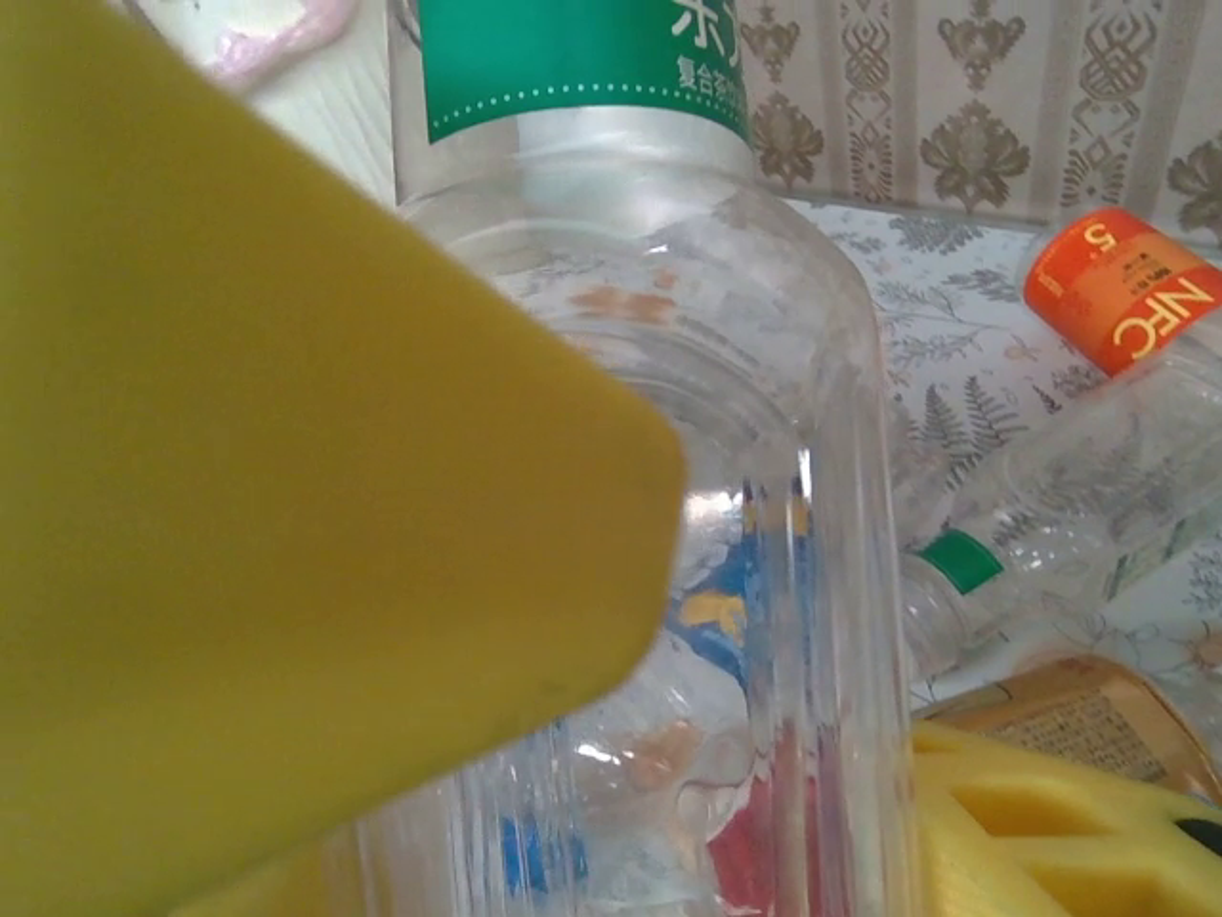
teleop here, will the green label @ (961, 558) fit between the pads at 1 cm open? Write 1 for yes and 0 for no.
0

